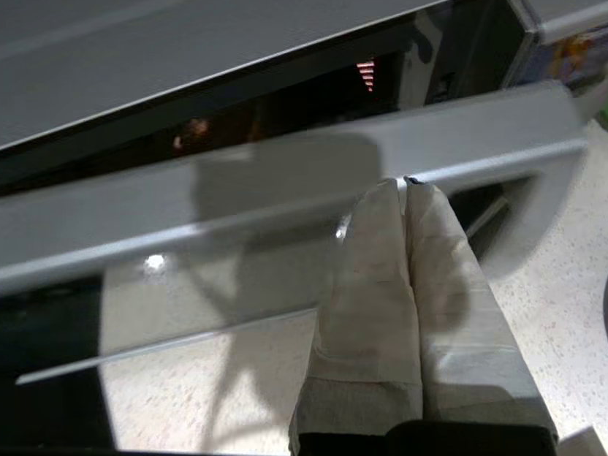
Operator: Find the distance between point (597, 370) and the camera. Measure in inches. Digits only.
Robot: 15.5
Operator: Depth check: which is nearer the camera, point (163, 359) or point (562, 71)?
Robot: point (562, 71)
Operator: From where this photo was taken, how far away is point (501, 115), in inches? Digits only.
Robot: 6.5
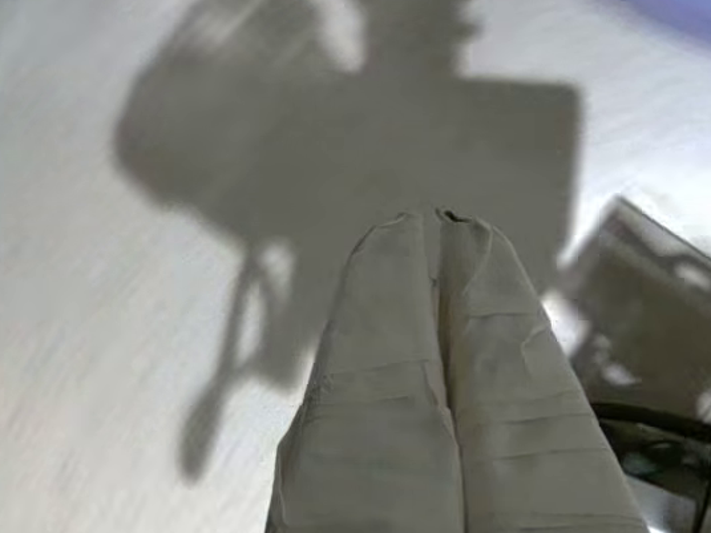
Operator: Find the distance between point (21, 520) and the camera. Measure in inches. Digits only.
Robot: 14.4
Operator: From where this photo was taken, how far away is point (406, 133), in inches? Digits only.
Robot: 12.3
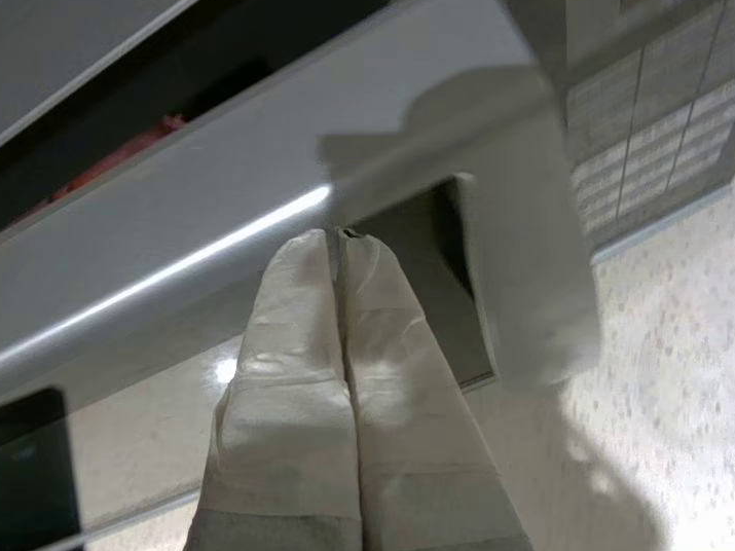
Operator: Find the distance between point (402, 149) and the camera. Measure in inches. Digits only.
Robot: 4.6
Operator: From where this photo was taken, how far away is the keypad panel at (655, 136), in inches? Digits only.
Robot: 9.5
